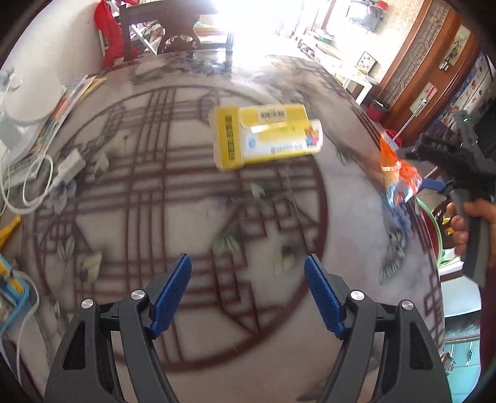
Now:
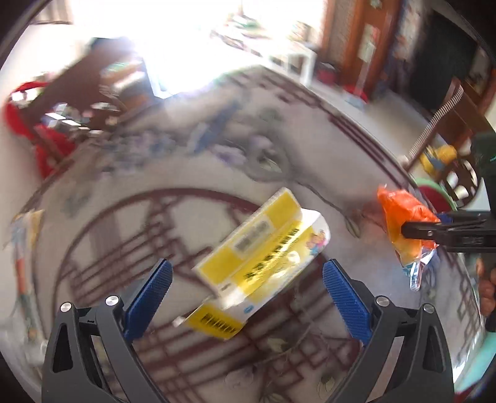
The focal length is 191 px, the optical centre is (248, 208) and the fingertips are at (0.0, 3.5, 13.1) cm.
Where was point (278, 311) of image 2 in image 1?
[268, 169]
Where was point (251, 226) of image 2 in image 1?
[273, 108]
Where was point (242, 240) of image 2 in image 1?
[265, 112]
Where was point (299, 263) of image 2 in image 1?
[295, 141]
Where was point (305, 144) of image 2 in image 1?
[326, 108]
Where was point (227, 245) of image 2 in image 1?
[254, 108]
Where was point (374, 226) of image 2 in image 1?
[357, 166]
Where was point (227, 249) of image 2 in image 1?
[254, 110]
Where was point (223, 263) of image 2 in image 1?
[248, 116]
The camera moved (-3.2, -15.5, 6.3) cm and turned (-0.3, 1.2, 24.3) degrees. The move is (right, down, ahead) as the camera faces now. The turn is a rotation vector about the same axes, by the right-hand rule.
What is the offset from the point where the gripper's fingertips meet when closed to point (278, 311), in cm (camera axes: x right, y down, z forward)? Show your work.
Same point in image 1: (268, 169)
Lens distortion: too large to triangulate
Depth ≈ 16.7 cm
Right of the camera ≈ 3.0 cm
Down from the camera ≈ 10.1 cm
Offset = (right, down, depth) - fingertips = (3.0, 10.1, 16.7) - (0.0, 3.5, 13.1) = (3.0, 6.6, 3.6) cm
Would closing now pinch that exact spot? no
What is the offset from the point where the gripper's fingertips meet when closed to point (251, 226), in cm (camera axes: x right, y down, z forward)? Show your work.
Same point in image 1: (273, 108)
Lens distortion: too large to triangulate
Depth ≈ 16.9 cm
Right of the camera = (x - centre x) * depth / focal length = (251 - 248) * 16.9 / 191 = 0.3 cm
Down from the camera = (y - centre y) * depth / focal length = (226 - 208) * 16.9 / 191 = 1.6 cm
Offset = (right, down, depth) - fingertips = (0.3, 1.6, 16.9) - (0.0, 3.5, 13.1) = (0.3, -1.9, 3.8) cm
Would closing now pinch that exact spot? no
